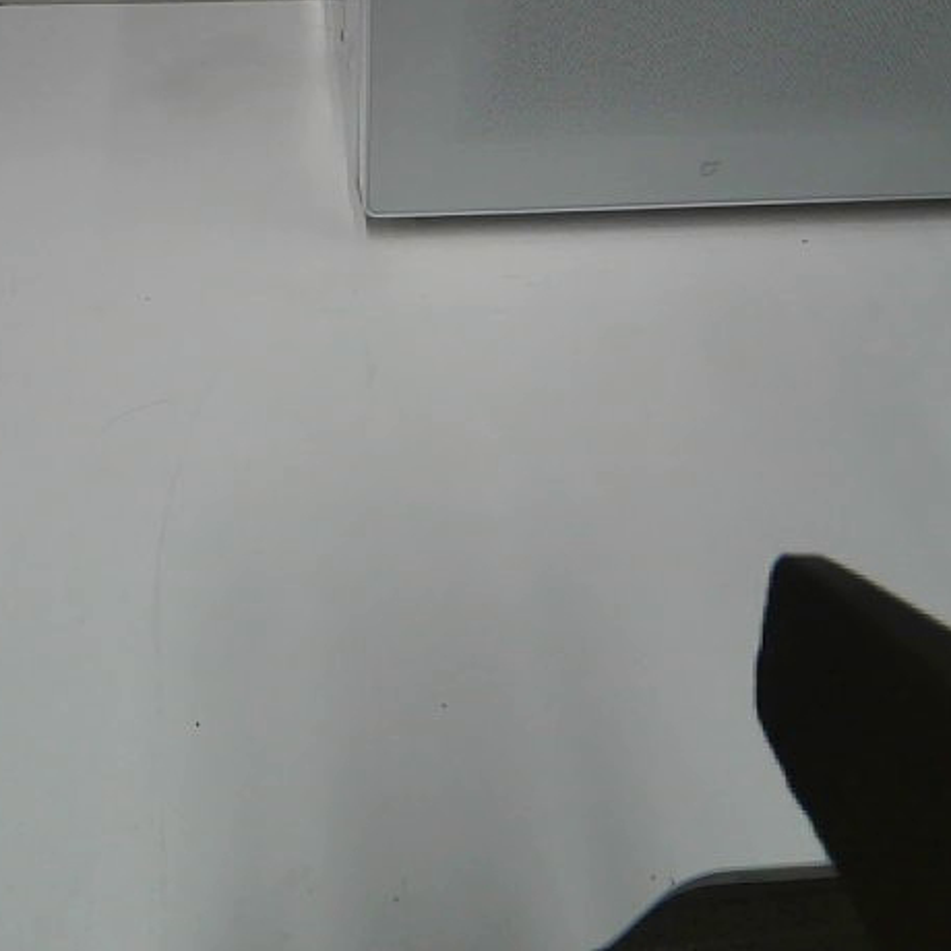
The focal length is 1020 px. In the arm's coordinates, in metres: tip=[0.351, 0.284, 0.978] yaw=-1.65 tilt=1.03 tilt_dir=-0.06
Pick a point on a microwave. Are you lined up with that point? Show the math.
Microwave: pixel (515, 83)
Going straight down, the gripper lands: below the picture
Gap right in the picture ≈ 0.072 m
Gap up in the picture ≈ 0.373 m
Picture right, in the arm's axes = (cos(yaw), sin(yaw)) = (cos(-1.65), sin(-1.65)) = (-0.079, -0.997)
Picture up, in the arm's axes = (-sin(yaw), cos(yaw)) = (0.997, -0.079)
Move = gap right × picture right + gap up × picture up = 0.072 × (-0.079, -0.997) + 0.373 × (0.997, -0.079) = (0.366, -0.101) m
New position = tip + move = (0.351, 0.284) + (0.366, -0.101) = (0.717, 0.183) m
Length of the move = √(0.366² + (-0.101)²) = 0.380 m
Lined up (within 0.02 m)? 0.380 ≥ 0.02, so no
